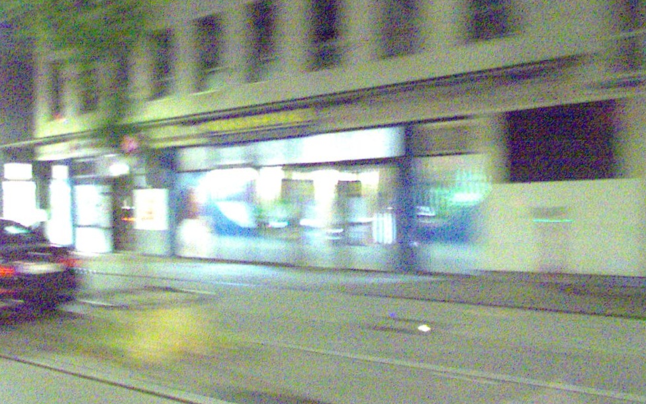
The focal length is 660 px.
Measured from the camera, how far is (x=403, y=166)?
43.5ft

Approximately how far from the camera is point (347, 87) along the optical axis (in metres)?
13.8

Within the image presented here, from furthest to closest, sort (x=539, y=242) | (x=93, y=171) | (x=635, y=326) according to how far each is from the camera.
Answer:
(x=93, y=171) → (x=539, y=242) → (x=635, y=326)

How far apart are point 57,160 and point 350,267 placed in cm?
1110

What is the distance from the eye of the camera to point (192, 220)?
55.5 ft

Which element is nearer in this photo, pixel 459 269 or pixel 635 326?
pixel 635 326

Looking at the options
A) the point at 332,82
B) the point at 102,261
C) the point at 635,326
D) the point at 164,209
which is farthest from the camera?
the point at 102,261

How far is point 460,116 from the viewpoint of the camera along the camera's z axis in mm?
12491

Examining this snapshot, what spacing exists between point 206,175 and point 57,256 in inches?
327

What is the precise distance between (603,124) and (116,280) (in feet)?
31.2

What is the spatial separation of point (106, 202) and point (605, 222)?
1344cm

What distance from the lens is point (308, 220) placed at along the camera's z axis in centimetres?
1572

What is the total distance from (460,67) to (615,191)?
3308 mm

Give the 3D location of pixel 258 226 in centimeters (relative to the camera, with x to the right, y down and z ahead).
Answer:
(-158, 56, 1590)

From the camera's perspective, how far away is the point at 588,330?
7.79 meters

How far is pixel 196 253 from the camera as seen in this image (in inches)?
663

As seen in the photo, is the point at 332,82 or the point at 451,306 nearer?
the point at 451,306

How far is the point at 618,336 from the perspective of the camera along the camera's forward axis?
7.50m

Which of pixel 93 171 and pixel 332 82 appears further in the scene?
pixel 93 171

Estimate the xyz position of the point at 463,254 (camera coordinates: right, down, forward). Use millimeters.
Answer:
(2539, 951, 12757)

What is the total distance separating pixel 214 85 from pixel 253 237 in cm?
397

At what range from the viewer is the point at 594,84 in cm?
1121

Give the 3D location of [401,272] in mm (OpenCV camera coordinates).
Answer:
(1501, 1362, 13502)
